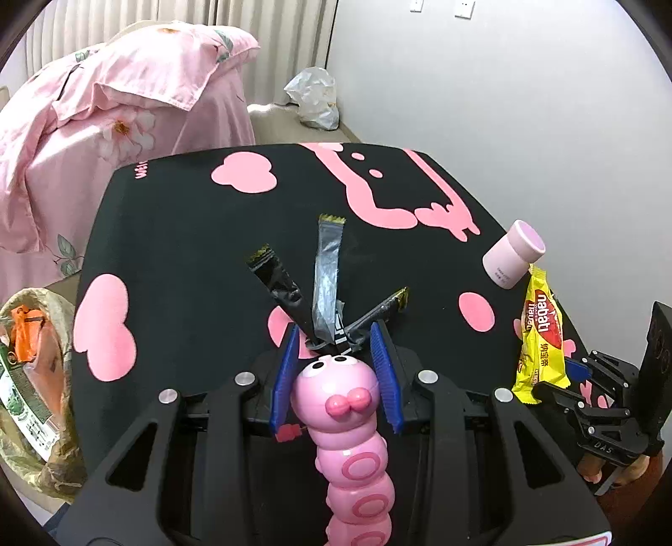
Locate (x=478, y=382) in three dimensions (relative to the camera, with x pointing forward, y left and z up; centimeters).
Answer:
(17.1, -11.8, -9.3)

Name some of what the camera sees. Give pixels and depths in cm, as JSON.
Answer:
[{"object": "pink caterpillar toy", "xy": [336, 395], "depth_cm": 8.7}, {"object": "black tablecloth", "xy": [188, 235], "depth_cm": 19.4}, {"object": "pink cylindrical jar", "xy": [514, 261], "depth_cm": 22.7}, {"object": "crumpled white plastic bag", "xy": [314, 101], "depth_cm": 140.7}, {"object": "packet", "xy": [542, 336], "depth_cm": 16.6}]

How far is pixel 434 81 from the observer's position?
75.5cm

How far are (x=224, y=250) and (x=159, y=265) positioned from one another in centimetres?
5.7

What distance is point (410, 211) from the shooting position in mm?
292

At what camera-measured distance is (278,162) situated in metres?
0.292

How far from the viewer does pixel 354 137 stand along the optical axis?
1454 mm

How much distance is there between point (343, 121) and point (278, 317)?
1.723 m

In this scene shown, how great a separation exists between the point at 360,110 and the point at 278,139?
524mm

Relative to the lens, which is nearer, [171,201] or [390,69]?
[171,201]

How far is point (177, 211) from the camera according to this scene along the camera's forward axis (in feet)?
0.681

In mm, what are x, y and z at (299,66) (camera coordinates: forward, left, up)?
(1562, 267, 1584)

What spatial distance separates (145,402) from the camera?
0.355 feet

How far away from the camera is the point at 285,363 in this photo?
3.50 inches

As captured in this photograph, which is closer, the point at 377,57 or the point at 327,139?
the point at 377,57

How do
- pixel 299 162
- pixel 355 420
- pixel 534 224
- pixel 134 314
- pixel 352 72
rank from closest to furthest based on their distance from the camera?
pixel 355 420 → pixel 134 314 → pixel 299 162 → pixel 534 224 → pixel 352 72

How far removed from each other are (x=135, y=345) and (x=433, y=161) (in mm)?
506

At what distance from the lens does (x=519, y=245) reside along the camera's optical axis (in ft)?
0.711
